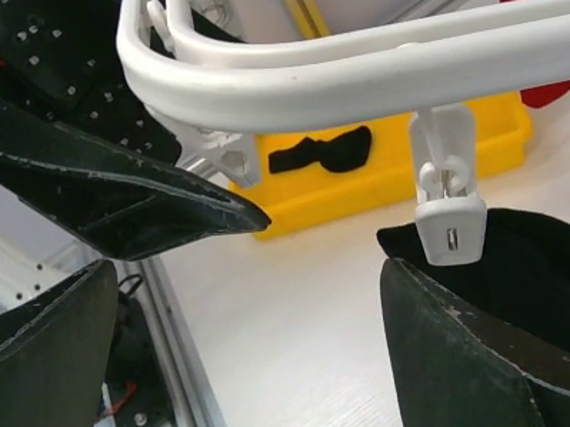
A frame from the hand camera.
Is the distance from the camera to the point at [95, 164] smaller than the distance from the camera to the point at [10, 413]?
No

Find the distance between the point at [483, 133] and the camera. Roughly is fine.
71cm

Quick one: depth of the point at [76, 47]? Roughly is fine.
21cm

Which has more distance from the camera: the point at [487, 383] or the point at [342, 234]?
The point at [342, 234]

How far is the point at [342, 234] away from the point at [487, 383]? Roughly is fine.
62cm

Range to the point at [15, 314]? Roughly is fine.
10cm

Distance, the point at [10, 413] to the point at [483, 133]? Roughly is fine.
70cm

